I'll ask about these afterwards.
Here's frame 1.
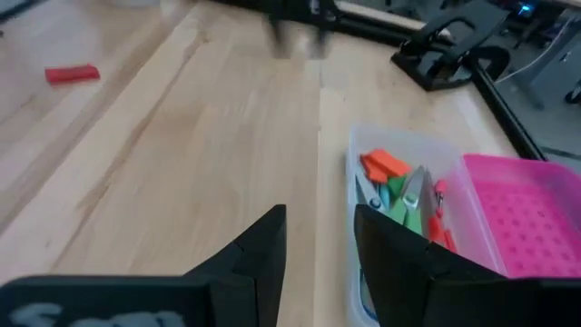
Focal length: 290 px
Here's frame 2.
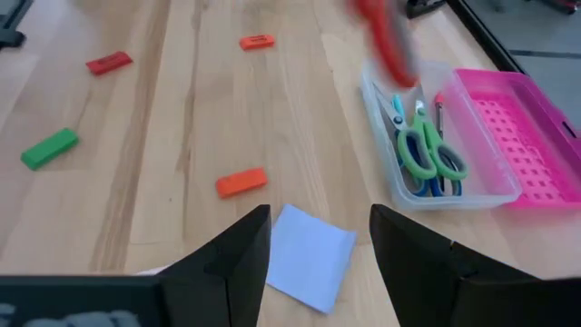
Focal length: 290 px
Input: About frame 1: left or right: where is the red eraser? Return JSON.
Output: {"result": "left"}
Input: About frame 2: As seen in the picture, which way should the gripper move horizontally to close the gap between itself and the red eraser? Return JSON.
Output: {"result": "left"}
